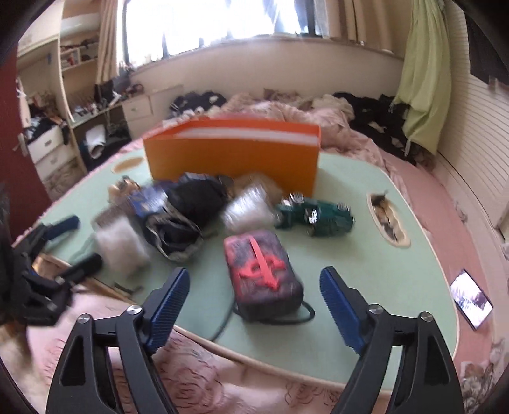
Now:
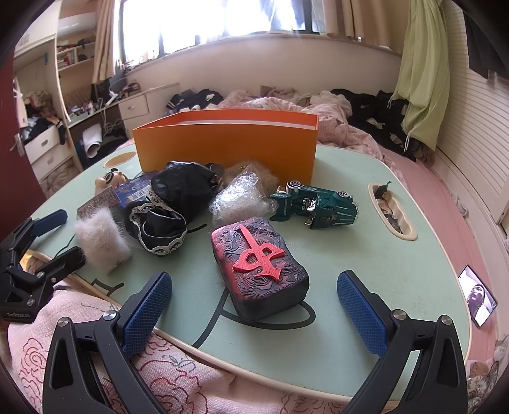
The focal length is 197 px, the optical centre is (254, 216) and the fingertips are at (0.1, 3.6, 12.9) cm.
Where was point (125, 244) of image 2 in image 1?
[144, 252]
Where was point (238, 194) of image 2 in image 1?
[248, 207]
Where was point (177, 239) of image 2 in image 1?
[195, 249]
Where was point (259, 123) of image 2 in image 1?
[264, 134]
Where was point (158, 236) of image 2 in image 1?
[176, 245]
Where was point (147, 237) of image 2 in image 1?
[166, 245]
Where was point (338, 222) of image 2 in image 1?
[336, 230]
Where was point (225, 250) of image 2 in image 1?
[235, 258]
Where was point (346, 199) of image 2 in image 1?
[344, 212]
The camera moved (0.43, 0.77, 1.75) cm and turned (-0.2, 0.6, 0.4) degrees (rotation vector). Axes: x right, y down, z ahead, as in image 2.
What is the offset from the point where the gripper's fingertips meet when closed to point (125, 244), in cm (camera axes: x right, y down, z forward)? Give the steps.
In image 1: (144, 252)
Lens distortion: too large to triangulate
Depth ≈ 11.5 cm
Right of the camera ≈ -9.1 cm
Down from the camera ≈ 2.0 cm
Offset = (right, down, depth) − fingertips = (-9.1, 2.0, 11.5) − (0.1, 3.6, 12.9) = (-9.2, -1.6, -1.4) cm
Is that point where the fingertips would close? no
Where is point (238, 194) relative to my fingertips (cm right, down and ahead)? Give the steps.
In image 1: (248, 207)
Lens distortion: too large to triangulate
Depth ≈ 13.8 cm
Right of the camera = (x − centre x) × depth ÷ focal length = (238 − 254) × 13.8 ÷ 197 = -1.1 cm
Down from the camera = (y − centre y) × depth ÷ focal length = (194 − 216) × 13.8 ÷ 197 = -1.5 cm
Offset = (right, down, depth) − fingertips = (-1.1, -1.5, 13.8) − (0.1, 3.6, 12.9) = (-1.2, -5.1, 0.9) cm
Is that point where the fingertips would close? no
